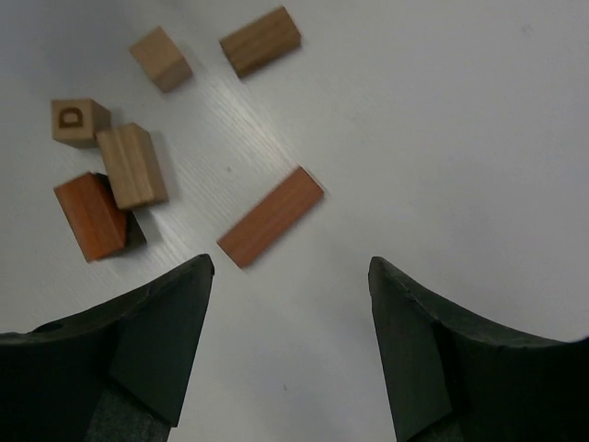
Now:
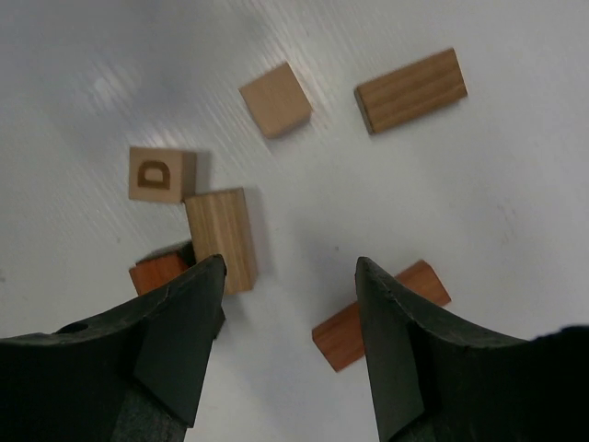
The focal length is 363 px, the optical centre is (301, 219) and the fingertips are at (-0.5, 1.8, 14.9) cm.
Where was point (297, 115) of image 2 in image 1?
[172, 60]
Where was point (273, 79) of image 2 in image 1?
[151, 38]
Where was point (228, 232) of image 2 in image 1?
[133, 157]
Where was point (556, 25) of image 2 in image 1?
out of view
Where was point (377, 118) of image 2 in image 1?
[237, 60]
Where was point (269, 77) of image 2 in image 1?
[148, 37]
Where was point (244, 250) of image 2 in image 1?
[149, 172]
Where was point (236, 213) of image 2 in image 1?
[140, 142]
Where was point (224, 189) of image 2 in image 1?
[127, 124]
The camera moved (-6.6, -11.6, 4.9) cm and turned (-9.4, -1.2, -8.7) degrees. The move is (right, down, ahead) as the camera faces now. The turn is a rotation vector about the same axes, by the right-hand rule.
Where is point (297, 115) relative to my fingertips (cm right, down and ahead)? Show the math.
Same point in image 1: (172, 60)
Lens distortion: small
Corrected for the turn = (172, 60) rotated by (9.4, 1.2, 8.7) degrees = (201, -35)
Disparity in y = -35 - 115 = -150 px
Pixels from centre = -35 - 219 = -254 px
Depth = (focal length * move down - pixels from centre * move ahead) / disparity = (363 * (-11.6) - (-254) * 4.9) / (-150) = (-4210.8 - (-1244.6)) / (-150) = -2966.2 / (-150) = 19.8 cm
Right of the camera = (x - centre x) * depth / focal length = (297 - 301) * 19.8 / 363 = -0.2 cm
Down from the camera = (y - centre y) * depth / focal length = (115 - 219) * 19.8 / 363 = -5.7 cm
Offset = (right, down, depth) - fingertips = (-0.2, -5.7, 19.8) - (-0.5, 1.8, 14.9) = (0.3, -7.5, 4.9) cm
Would the fingertips close on that exact spot? no
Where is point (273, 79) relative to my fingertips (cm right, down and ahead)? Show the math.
Same point in image 1: (151, 38)
Lens distortion: small
Corrected for the turn = (151, 38) rotated by (9.4, 1.2, 8.7) degrees = (181, -65)
Disparity in y = -65 - 79 = -144 px
Pixels from centre = -65 - 219 = -284 px
Depth = (focal length * move down - pixels from centre * move ahead) / disparity = (363 * (-11.6) - (-284) * 4.9) / (-144) = (-4210.8 - (-1391.6)) / (-144) = -2819.2 / (-144) = 19.6 cm
Right of the camera = (x - centre x) * depth / focal length = (273 - 301) * 19.6 / 363 = -1.5 cm
Down from the camera = (y - centre y) * depth / focal length = (79 - 219) * 19.6 / 363 = -7.6 cm
Offset = (right, down, depth) - fingertips = (-1.5, -7.6, 19.6) - (-0.5, 1.8, 14.9) = (-1.0, -9.4, 4.7) cm
Would the fingertips close on that exact spot? no
